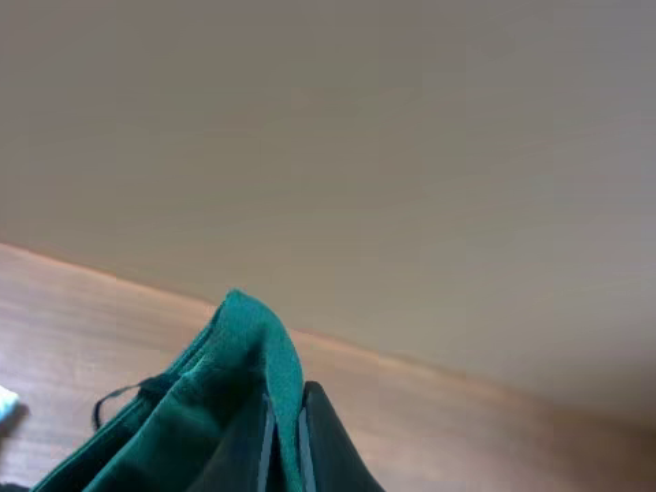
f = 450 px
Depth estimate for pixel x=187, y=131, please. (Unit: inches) 18 in
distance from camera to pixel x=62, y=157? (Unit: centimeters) 49 cm
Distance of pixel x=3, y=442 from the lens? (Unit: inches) 18 in
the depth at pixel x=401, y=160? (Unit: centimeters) 47 cm
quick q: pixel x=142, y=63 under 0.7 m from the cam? yes
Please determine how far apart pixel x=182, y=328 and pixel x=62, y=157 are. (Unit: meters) 0.28 m
